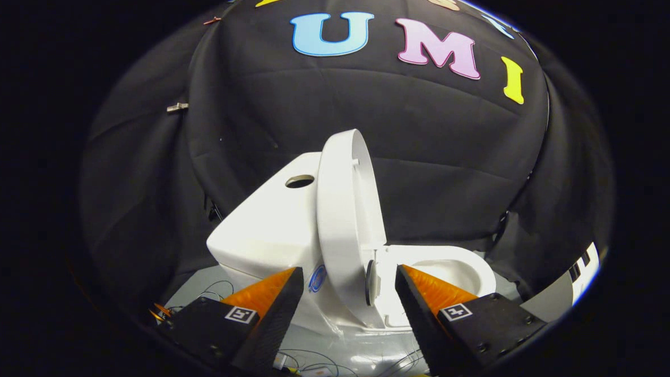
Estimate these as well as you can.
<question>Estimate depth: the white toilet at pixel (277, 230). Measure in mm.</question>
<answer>Approx. 183 mm</answer>
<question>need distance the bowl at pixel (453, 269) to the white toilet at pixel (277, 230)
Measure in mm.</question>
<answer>Approx. 614 mm</answer>
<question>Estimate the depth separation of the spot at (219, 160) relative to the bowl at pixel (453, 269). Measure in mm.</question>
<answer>Approx. 257 mm</answer>
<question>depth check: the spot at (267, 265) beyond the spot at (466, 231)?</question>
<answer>Nope</answer>
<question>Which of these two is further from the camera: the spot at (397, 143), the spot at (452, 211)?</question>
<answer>The spot at (452, 211)</answer>
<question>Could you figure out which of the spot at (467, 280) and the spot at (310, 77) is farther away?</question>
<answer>The spot at (310, 77)</answer>
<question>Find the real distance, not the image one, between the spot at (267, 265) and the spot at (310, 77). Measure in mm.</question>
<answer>Approx. 688 mm</answer>
